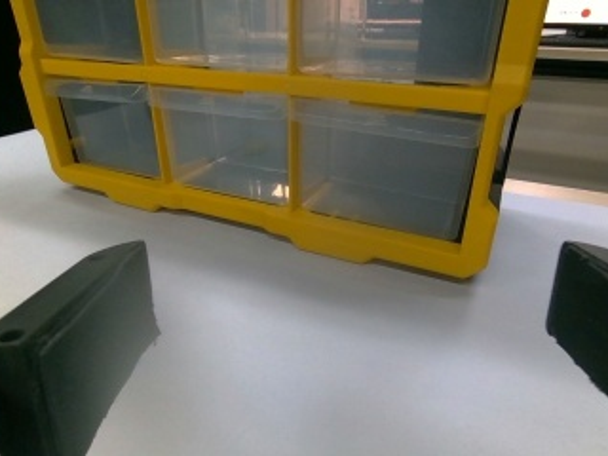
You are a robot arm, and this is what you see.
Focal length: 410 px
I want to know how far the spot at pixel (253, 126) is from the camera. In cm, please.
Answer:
It's 29.5 centimeters away.
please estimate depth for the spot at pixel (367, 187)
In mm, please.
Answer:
The camera is 273 millimeters from the spot at pixel (367, 187).
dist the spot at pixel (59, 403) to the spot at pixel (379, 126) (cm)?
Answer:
About 21.0 centimeters apart.
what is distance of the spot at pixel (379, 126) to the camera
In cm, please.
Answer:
Roughly 23.7 centimeters.
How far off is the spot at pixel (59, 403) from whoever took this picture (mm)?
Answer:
Close to 62 millimeters.
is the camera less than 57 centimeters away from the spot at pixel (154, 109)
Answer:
Yes
